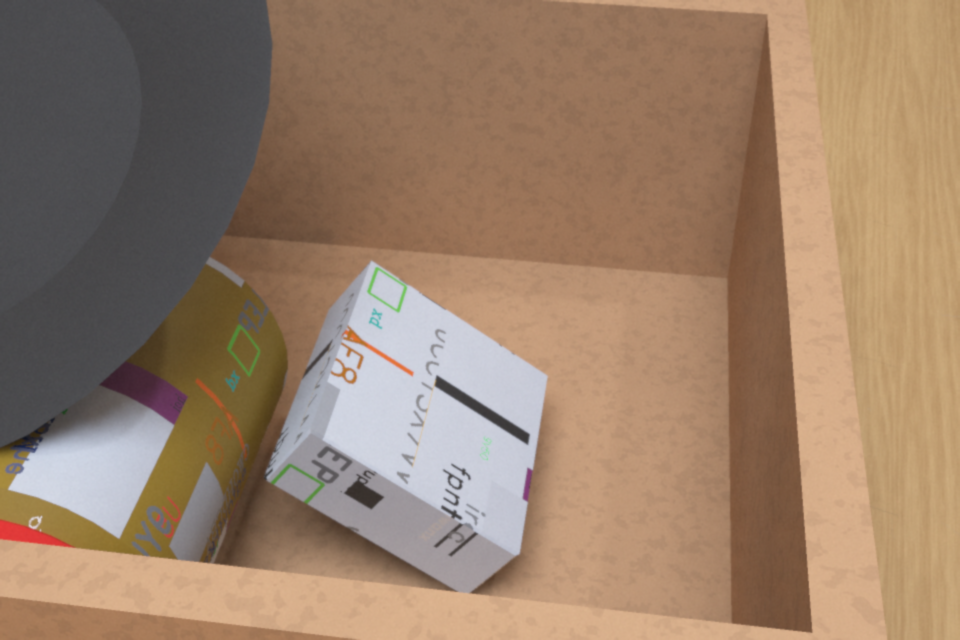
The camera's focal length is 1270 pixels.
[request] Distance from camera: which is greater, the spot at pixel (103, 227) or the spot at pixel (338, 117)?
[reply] The spot at pixel (338, 117)
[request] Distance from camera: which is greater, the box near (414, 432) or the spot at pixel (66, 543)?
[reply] The box near (414, 432)
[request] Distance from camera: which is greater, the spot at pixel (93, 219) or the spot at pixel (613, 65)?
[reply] The spot at pixel (613, 65)
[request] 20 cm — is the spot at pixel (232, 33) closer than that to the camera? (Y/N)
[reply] N
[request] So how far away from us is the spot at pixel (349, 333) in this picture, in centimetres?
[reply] 39.3 cm
